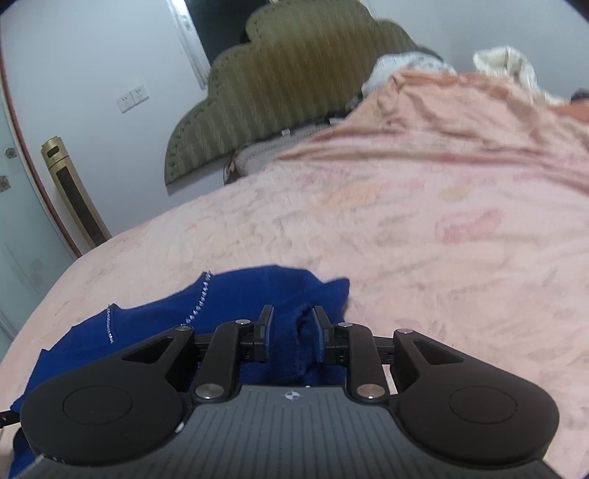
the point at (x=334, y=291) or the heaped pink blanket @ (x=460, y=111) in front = The point at (x=334, y=291).
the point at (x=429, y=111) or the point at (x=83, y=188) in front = The point at (x=429, y=111).
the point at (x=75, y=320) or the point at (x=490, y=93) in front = The point at (x=75, y=320).
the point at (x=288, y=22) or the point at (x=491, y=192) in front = The point at (x=491, y=192).
